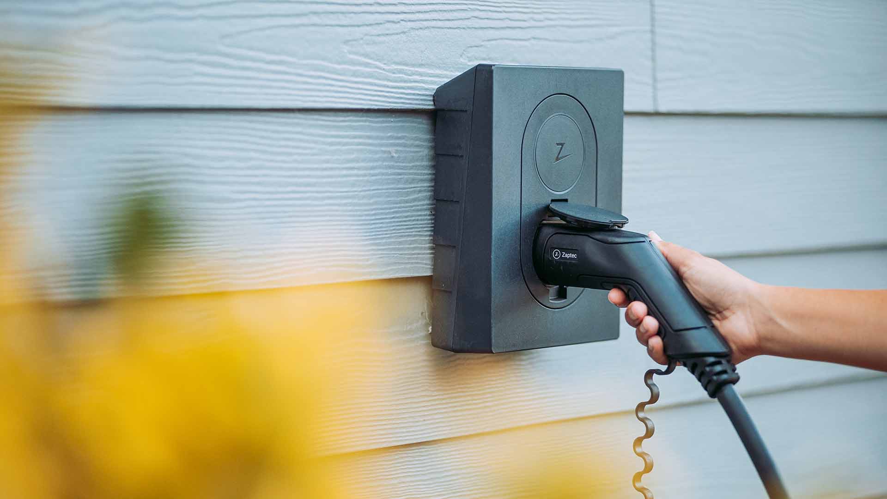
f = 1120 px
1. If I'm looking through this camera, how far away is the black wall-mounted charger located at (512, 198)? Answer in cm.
115.7 centimetres
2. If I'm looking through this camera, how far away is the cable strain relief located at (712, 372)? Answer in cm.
108.9 centimetres
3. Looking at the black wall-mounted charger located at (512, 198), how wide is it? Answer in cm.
19.4 centimetres
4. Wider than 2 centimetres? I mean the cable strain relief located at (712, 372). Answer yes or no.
yes
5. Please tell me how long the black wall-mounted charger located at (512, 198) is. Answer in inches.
11.8 inches
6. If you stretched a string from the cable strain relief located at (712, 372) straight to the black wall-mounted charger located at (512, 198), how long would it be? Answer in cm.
26.6 centimetres
